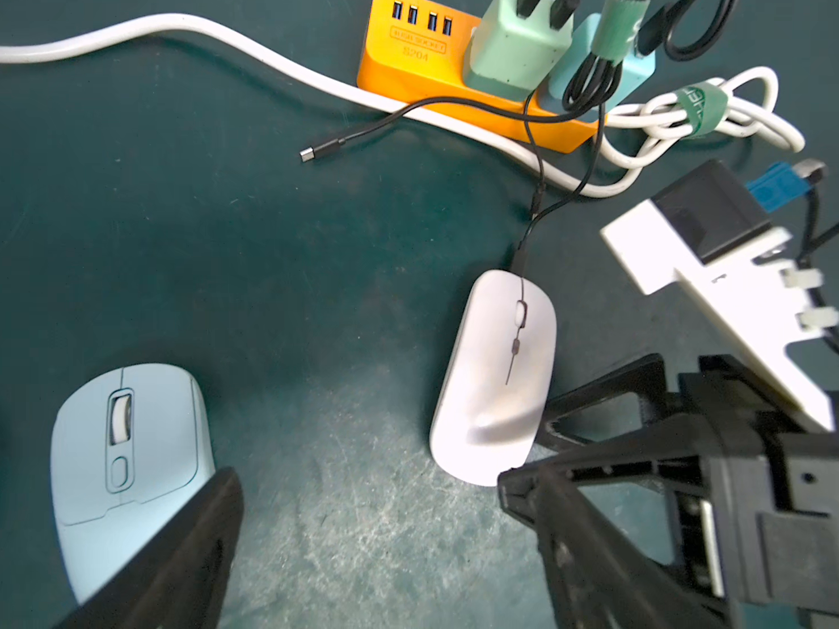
**Question:** Teleop here, how wide is the white wireless mouse seen at (496, 372) so I can set the jaws?
A. 11.5 centimeters
B. 5.5 centimeters
**Answer:** B

**Question:** Camera-to-orange power strip range?
A. 43.2 centimeters
B. 21.6 centimeters
**Answer:** B

**Question:** Depth-wise, the light blue mouse seen at (124, 461) or the white wireless mouse seen at (496, 372): which comes first?
A. the white wireless mouse
B. the light blue mouse
**Answer:** B

